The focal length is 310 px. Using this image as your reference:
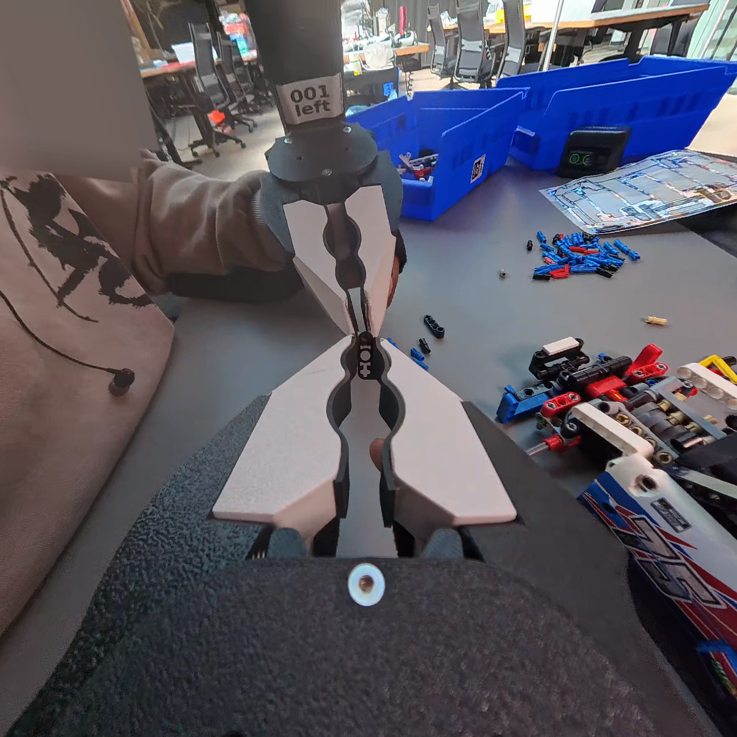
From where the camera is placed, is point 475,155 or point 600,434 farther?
point 475,155

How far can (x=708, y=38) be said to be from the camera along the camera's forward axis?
195.2 centimetres

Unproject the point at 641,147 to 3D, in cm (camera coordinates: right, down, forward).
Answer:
(45.2, -36.6, 51.2)

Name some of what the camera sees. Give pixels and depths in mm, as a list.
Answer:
- small black beam (365, 361): 143 mm
- sticker sheet (646, 191): 386 mm

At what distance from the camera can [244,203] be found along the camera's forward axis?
296mm

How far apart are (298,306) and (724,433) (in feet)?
1.058

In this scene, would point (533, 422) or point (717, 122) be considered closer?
point (533, 422)

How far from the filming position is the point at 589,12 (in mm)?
2575

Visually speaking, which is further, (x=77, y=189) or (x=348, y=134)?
(x=77, y=189)

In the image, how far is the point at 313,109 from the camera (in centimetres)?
19.9

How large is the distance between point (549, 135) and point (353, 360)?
22.94 inches

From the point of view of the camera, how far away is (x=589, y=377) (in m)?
0.188

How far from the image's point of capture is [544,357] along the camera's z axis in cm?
21.5

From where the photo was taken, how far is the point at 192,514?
0.064 m

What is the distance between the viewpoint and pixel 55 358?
20.6 centimetres

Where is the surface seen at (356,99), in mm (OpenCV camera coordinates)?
(-93, -2001, 2298)

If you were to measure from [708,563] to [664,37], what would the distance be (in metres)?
4.312

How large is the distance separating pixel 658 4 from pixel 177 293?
16.331ft
